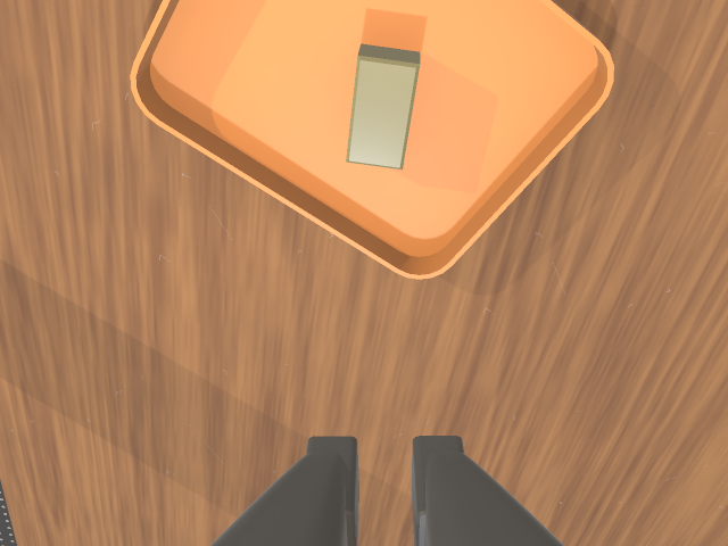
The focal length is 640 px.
Work out which of the block @ x=382, y=106 and point x=89, y=322 is closer to the camera. The block @ x=382, y=106
Work out which of the tray @ x=298, y=102 and point x=630, y=412 is closer to the camera. The tray @ x=298, y=102
Work out which of point x=534, y=36 and point x=689, y=388 is closer to the camera. Point x=534, y=36
Work out which of point x=521, y=199 and point x=64, y=421 is closer to the camera. Point x=521, y=199
In three-dimensional space, how far apart are the tray @ x=298, y=102 and the block @ x=382, y=106? ~45 mm
What's the depth of point x=303, y=314 in this frame? ~362 mm
Could you tell me how far apart point x=534, y=36 and point x=89, y=322 really are? ~285 mm
Please determine how far apart point x=630, y=412 and point x=689, y=388 are. ~36 mm
